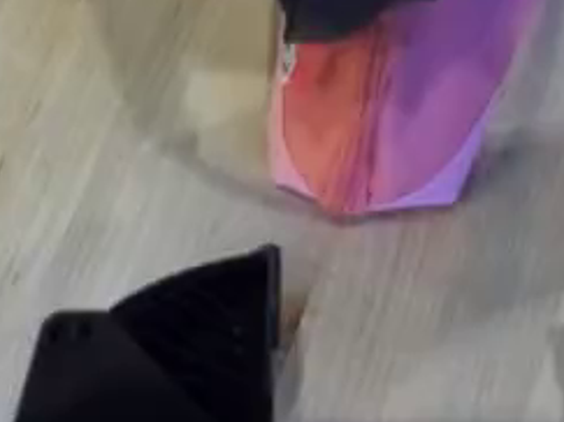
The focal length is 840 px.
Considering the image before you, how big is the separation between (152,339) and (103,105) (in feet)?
0.731

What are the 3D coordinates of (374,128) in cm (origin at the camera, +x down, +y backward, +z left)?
(-2.8, -28.6, -3.1)

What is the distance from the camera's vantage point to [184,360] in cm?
16.0

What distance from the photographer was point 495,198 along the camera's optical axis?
0.340m

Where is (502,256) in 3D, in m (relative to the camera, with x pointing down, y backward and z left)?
(0.018, -0.332, -0.086)

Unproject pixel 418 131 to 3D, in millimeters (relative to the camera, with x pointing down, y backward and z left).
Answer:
(-28, -300, -48)

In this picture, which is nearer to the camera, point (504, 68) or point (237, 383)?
point (237, 383)

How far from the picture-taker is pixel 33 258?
0.350m

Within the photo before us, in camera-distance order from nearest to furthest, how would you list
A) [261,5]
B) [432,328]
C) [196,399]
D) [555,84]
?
1. [196,399]
2. [432,328]
3. [555,84]
4. [261,5]

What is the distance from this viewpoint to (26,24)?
15.24 inches

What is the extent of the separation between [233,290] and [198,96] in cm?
20.3

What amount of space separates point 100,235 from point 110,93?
65mm

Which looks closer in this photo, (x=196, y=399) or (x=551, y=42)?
(x=196, y=399)

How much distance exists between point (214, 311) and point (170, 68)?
221mm

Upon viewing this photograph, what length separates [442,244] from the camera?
13.20 inches

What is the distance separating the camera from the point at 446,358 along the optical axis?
0.321m

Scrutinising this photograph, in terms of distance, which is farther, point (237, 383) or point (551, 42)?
point (551, 42)

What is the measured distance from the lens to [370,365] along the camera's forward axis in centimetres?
32.3

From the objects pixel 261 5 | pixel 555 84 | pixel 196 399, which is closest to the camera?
pixel 196 399

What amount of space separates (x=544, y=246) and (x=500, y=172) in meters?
0.035

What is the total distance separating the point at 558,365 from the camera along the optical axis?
1.037 feet

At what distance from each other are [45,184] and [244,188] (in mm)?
86

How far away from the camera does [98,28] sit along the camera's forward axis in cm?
38.3
